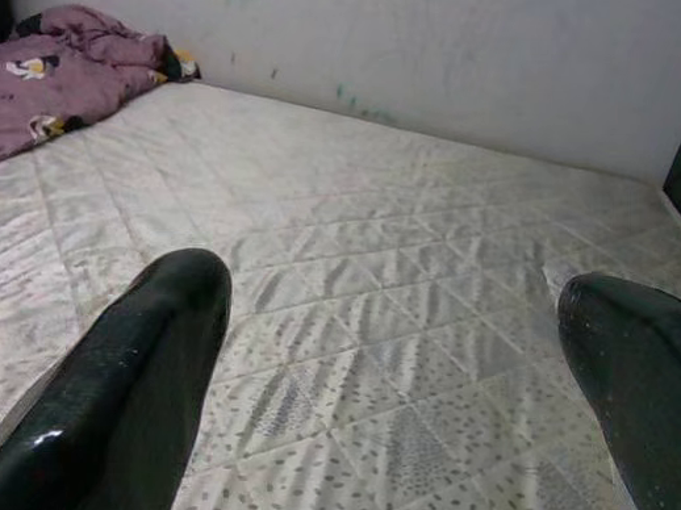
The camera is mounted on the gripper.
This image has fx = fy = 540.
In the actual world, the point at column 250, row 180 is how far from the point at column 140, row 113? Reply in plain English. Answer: The 3D distance between the point at column 250, row 180 and the point at column 140, row 113 comes to 40.3 centimeters.
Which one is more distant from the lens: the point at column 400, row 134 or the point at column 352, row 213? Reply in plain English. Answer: Given the point at column 400, row 134 and the point at column 352, row 213, the farther one from the lens is the point at column 400, row 134.
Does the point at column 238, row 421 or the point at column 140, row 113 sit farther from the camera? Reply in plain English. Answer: Of the point at column 238, row 421 and the point at column 140, row 113, the one sitting further away is the point at column 140, row 113.
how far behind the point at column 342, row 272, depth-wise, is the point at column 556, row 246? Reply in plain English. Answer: The distance from the camera to the point at column 556, row 246 exceeds that to the point at column 342, row 272 by 15.3 centimeters.
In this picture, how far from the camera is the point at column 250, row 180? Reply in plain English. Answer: The estimated depth of the point at column 250, row 180 from the camera is 98.7 centimeters.
